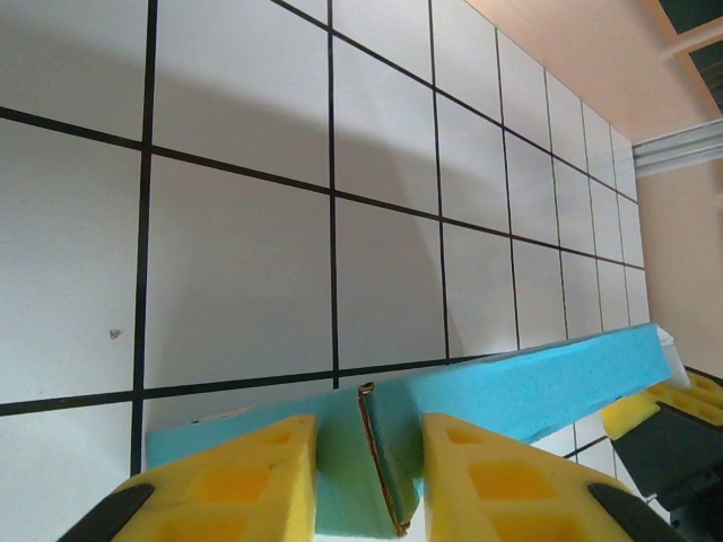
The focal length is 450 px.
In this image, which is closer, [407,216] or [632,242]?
[407,216]

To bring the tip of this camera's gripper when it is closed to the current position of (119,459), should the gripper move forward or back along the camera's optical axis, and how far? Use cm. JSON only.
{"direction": "forward", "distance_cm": 7.1}

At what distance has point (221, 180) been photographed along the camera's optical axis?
206mm

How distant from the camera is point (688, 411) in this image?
0.736 ft

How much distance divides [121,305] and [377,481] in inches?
5.33

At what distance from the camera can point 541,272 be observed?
1.379 ft

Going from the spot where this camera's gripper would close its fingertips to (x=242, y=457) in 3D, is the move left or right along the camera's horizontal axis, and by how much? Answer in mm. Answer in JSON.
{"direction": "left", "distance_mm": 20}

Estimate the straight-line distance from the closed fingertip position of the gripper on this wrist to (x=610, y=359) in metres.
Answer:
0.120

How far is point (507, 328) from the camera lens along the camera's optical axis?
0.367m

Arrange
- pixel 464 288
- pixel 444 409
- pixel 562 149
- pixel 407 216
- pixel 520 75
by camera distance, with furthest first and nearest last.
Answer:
pixel 562 149 > pixel 520 75 > pixel 464 288 > pixel 407 216 > pixel 444 409

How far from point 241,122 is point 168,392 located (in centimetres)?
12.8

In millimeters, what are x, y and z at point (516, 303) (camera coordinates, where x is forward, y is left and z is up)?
(382, -135, -25)

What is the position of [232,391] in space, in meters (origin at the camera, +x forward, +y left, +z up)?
(0.199, 0.057, -0.052)

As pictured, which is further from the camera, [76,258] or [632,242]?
[632,242]

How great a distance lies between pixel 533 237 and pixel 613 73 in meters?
0.238

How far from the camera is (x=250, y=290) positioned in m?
0.210

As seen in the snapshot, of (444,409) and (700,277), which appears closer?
(444,409)

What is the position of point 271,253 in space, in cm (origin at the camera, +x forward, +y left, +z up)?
(22.1, 4.3, 1.0)

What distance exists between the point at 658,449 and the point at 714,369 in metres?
0.520

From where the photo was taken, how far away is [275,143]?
22.9 cm

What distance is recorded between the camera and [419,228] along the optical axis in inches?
11.87

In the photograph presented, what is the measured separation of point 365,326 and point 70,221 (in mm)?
154

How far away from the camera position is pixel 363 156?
0.272 meters

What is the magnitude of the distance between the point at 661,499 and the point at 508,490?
0.228 m

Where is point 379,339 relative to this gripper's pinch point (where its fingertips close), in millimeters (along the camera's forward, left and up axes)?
(171, -10, -5)

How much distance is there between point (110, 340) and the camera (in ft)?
0.550

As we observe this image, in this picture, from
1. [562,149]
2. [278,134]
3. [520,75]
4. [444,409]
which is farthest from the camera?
[562,149]
